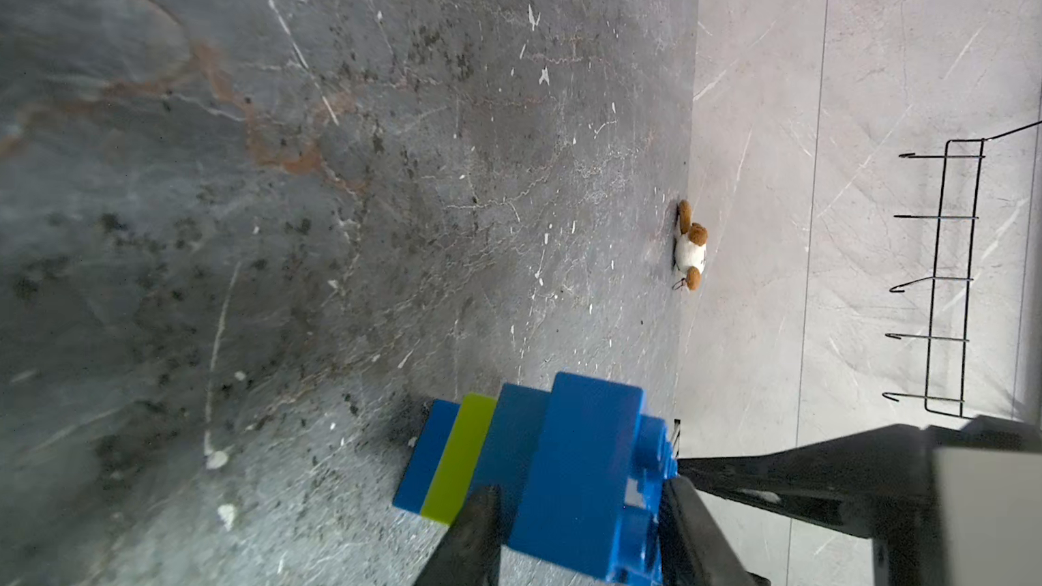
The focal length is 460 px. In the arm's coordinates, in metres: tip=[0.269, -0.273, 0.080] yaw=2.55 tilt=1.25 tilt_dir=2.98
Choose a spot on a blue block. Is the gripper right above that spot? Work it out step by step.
Blue block: pixel (429, 449)
Where the gripper would land: (580, 512)
Gap right in the picture ≈ 0.028 m, after correcting for the viewing angle (in raw pixels, the point is left of the landing spot)
Gap up in the picture ≈ -0.010 m, after correcting for the viewing angle (in raw pixels, the point is above the landing spot)
Picture right, in the arm's axes = (cos(yaw), sin(yaw)) = (cos(2.55), sin(2.55)) = (-0.830, 0.558)
Picture up, in the arm's axes = (-sin(yaw), cos(yaw)) = (-0.558, -0.830)
Move = gap right × picture right + gap up × picture up = 0.028 × (-0.830, 0.558) + (-0.010) × (-0.558, -0.830) = (-0.018, 0.024) m
Target = tip + move = (0.269, -0.273) + (-0.018, 0.024) = (0.251, -0.249) m
Distance to move = √((-0.018)² + 0.024²) = 0.030 m
Lined up (within 0.02 m)? 0.030 ≥ 0.02, so no
